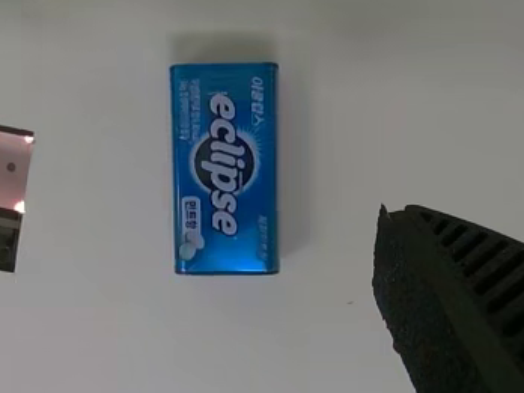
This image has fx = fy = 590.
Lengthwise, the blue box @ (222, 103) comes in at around 2.9 inches.
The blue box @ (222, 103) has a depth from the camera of 8.3 inches.
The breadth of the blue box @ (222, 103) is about 1.4 inches.
